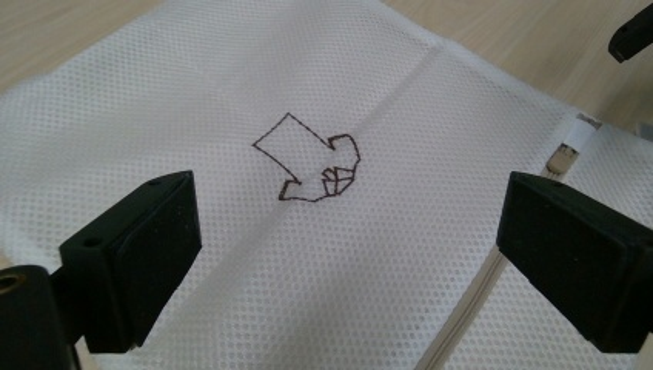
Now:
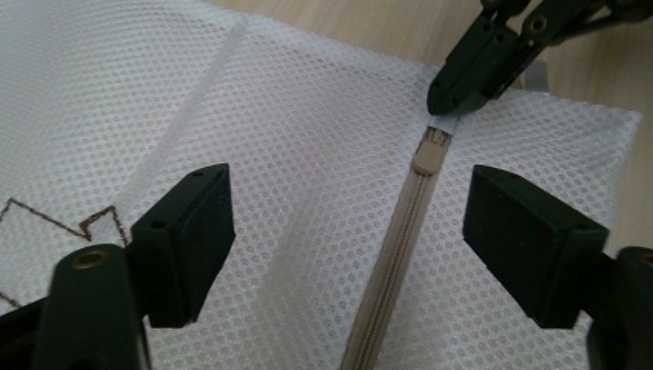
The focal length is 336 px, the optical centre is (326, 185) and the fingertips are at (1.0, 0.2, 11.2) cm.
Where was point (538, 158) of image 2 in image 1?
[633, 191]
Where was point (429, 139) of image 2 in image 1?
[561, 151]
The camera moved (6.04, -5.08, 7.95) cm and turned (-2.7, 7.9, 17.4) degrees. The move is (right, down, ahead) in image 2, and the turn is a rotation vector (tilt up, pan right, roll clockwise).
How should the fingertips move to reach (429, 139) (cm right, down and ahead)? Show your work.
In image 1: (561, 151)
Lens distortion: small
Without the rotation = (561, 151) rotated by (2.7, -7.9, -17.4) degrees = (479, 81)
Parallax in y = 81 - 139 = -58 px
Pixels from centre = 81 - 185 = -104 px
Depth = (focal length · move down - pixels from centre · move ahead) / parallax = (336 · (-5.08) - (-104) · 7.95) / (-58) = (-1706.88 - (-826.8)) / (-58) = -880.08 / (-58) = 15.2 cm
Right of the camera = (x - centre x) · depth / focal length = (429 - 326) · 15.2 / 336 = 4.7 cm
Down from the camera = (y - centre y) · depth / focal length = (139 - 185) · 15.2 / 336 = -2.1 cm
Offset = (right, down, depth) - fingertips = (4.7, -2.1, 15.2) - (1.0, 0.2, 11.2) = (3.7, -2.3, 4.0) cm
Between the fingers? no
